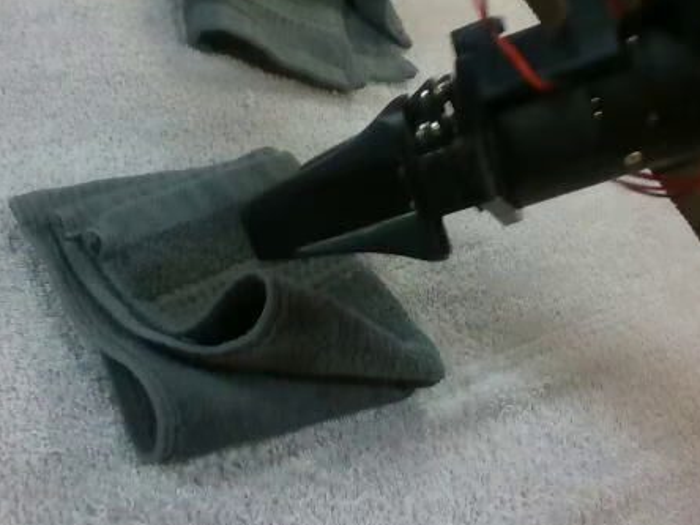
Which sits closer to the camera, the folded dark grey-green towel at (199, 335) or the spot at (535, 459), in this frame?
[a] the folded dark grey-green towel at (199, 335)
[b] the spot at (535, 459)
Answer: a
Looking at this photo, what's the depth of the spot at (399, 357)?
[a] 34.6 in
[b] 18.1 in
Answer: b
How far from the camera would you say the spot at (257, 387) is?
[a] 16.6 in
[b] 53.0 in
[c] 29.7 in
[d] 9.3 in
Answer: a
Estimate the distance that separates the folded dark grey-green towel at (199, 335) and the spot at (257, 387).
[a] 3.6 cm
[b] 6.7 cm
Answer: a
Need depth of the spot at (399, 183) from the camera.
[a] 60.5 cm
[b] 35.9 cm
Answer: b
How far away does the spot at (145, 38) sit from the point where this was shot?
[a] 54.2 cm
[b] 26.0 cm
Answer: a
